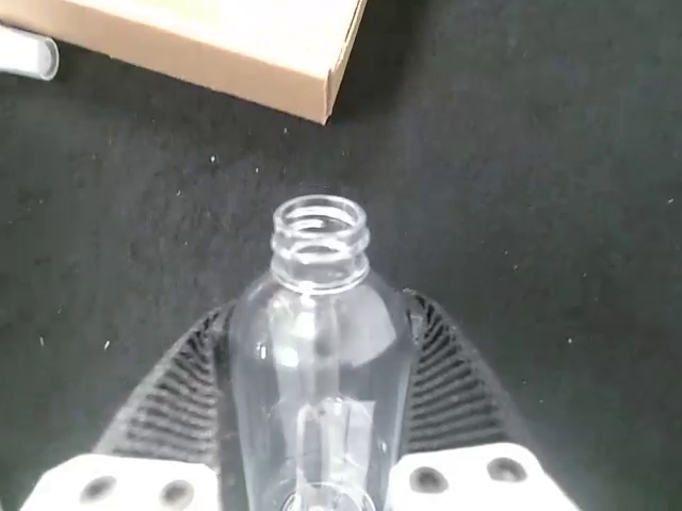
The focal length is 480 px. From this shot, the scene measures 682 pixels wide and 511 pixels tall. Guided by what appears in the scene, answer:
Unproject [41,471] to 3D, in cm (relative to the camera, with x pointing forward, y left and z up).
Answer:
(20.8, 12.6, -9.6)

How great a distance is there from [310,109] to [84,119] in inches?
4.03

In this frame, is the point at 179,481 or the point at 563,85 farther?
the point at 563,85

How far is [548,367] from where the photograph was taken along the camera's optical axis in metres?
0.210

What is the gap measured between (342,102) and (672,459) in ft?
0.693

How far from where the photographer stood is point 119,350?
8.29 inches

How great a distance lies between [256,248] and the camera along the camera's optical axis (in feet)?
0.698

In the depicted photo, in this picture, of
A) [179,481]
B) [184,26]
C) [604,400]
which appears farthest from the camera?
[604,400]

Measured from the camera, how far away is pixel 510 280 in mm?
212

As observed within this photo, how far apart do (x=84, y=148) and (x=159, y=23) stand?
2.97 inches

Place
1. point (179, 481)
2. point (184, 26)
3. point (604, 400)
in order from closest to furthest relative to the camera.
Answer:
point (179, 481) → point (184, 26) → point (604, 400)

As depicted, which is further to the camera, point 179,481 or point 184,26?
point 184,26

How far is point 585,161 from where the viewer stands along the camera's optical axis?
0.703 ft

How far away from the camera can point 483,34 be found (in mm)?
217

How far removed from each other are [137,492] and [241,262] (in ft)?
0.464

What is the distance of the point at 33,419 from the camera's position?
0.685 ft

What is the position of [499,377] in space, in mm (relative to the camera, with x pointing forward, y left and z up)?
(209, -71, -55)

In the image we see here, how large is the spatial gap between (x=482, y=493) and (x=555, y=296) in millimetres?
157

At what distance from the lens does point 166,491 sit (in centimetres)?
7.5

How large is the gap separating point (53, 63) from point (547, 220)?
228 mm

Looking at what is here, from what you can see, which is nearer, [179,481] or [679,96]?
[179,481]

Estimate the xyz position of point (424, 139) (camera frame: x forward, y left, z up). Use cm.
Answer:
(21.5, -4.0, 4.8)

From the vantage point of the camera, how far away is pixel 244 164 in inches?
8.45
